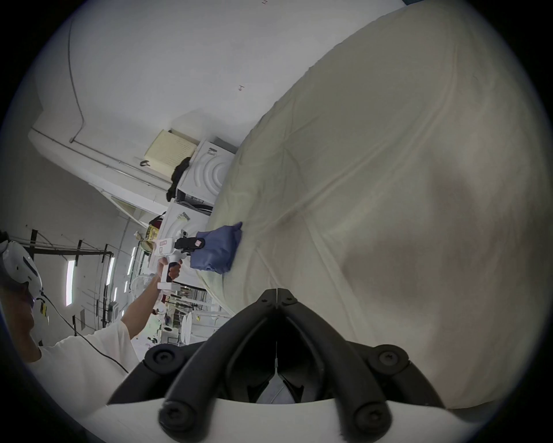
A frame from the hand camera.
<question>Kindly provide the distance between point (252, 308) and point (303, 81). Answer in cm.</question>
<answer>86.5</answer>
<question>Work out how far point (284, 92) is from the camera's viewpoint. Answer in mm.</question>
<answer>884</answer>
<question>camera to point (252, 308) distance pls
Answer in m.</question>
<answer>0.084</answer>
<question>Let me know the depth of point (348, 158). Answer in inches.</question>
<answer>8.0</answer>
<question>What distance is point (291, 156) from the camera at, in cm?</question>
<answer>35.3</answer>
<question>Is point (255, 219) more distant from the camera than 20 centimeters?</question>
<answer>Yes.</answer>
